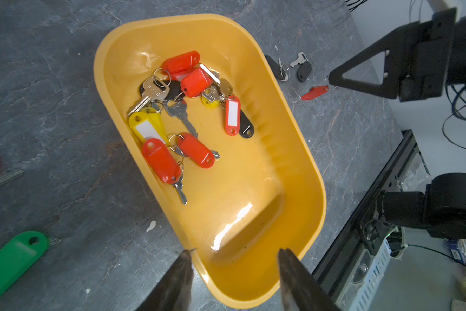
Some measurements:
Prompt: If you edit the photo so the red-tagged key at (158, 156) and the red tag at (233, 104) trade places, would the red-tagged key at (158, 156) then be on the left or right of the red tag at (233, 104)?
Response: right

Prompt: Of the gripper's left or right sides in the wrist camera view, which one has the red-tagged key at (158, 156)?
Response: left

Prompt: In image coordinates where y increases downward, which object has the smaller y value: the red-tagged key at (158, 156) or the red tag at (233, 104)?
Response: the red tag

